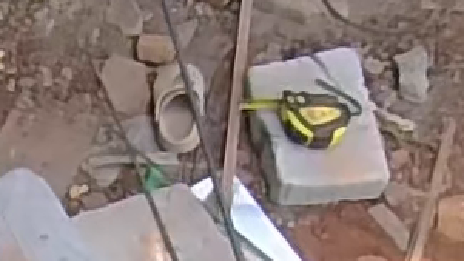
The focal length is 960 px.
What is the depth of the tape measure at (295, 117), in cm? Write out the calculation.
Edge pixels: (242, 107), (353, 115)
True size ≈ 18.0 cm
Apparent size = √((353 - 242)² + (115 - 107)²) = 111 px
Distance from the camera = focal length × true size / apparent size = 960 × 18.0 / 111 = 155.7 cm
